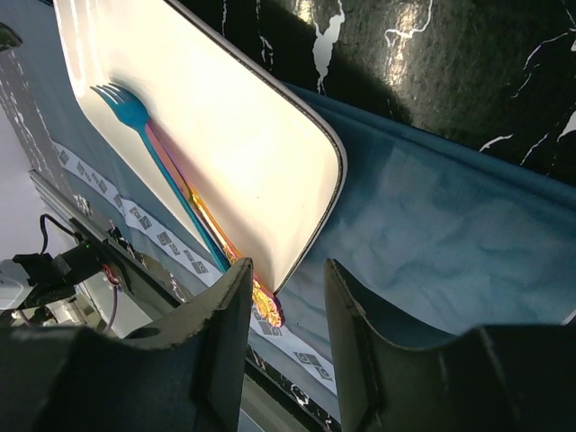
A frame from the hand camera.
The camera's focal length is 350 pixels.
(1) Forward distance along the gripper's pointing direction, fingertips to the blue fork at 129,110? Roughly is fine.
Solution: 15 centimetres
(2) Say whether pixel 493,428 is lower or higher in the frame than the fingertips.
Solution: Lower
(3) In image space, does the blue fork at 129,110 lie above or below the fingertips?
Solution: Above
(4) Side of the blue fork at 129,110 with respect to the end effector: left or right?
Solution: Left
